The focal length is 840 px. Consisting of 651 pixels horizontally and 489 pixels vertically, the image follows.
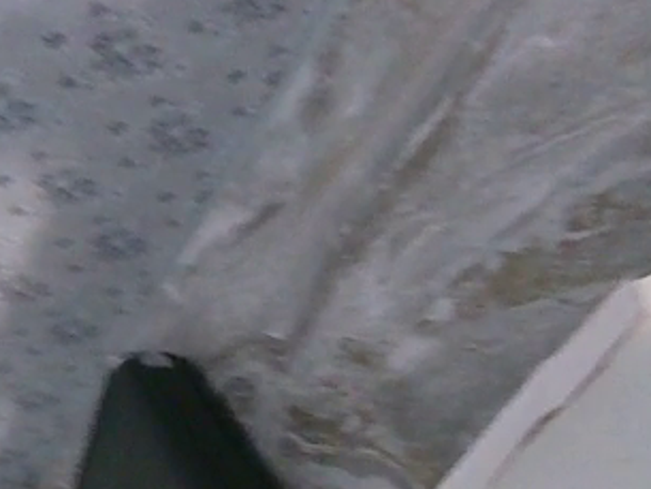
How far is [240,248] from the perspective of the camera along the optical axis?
0.58 meters

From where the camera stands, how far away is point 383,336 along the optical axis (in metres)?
0.47

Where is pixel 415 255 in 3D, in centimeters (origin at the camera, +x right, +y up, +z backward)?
(4.6, -0.7, -45.8)

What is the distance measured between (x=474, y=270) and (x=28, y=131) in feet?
0.98

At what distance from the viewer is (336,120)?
515mm

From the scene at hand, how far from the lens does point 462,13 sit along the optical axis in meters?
0.45

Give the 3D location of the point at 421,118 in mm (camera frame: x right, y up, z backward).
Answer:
(49, 65, -461)

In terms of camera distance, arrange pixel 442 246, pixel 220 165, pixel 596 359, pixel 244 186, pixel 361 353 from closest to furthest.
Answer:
pixel 596 359
pixel 442 246
pixel 361 353
pixel 244 186
pixel 220 165

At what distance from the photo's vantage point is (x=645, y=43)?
14.54 inches

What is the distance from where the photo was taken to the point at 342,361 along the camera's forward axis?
495 millimetres

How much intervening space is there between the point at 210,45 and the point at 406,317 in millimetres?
220

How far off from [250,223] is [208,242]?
5.7cm

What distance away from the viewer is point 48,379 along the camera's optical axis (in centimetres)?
76.3

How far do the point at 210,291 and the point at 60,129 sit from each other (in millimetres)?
158

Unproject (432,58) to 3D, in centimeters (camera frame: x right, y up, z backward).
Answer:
(5.4, 9.5, -46.0)

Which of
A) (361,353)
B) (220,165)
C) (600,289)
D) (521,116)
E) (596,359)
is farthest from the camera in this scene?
(220,165)

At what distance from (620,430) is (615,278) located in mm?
132

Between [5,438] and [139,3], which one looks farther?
[5,438]

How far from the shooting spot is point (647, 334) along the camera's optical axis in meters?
0.23

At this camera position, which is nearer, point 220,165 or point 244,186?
point 244,186

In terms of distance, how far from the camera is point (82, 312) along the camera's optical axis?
2.309 ft

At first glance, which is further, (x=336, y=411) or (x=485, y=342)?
(x=336, y=411)

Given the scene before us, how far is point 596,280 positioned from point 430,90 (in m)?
0.14
